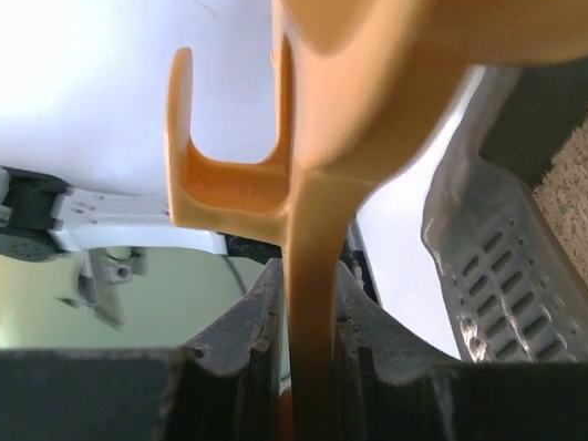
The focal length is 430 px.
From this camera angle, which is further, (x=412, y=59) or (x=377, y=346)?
(x=377, y=346)

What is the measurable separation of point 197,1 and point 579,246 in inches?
25.37

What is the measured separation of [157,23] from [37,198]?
0.333 meters

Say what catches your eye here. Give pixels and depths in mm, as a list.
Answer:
- box wall (509, 274): 166 mm
- orange handle (312, 240): 78 mm

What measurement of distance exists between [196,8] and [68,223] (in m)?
0.378

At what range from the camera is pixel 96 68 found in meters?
0.718

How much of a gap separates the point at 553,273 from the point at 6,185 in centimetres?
55.7

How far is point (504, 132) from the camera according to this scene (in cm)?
19.8

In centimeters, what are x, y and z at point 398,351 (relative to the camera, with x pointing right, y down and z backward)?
(1.9, 2.4, -8.0)

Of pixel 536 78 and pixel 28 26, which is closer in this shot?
pixel 536 78

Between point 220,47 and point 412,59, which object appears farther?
point 220,47

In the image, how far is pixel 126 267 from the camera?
1.033 m

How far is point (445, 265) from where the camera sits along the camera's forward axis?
20.0cm

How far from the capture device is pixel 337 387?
9.1 cm

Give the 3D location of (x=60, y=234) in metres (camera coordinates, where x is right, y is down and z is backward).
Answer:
(-0.273, 0.016, -0.516)

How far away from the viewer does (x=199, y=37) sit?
0.695 meters

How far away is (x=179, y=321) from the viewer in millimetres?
1289

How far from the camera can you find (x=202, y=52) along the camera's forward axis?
712 mm
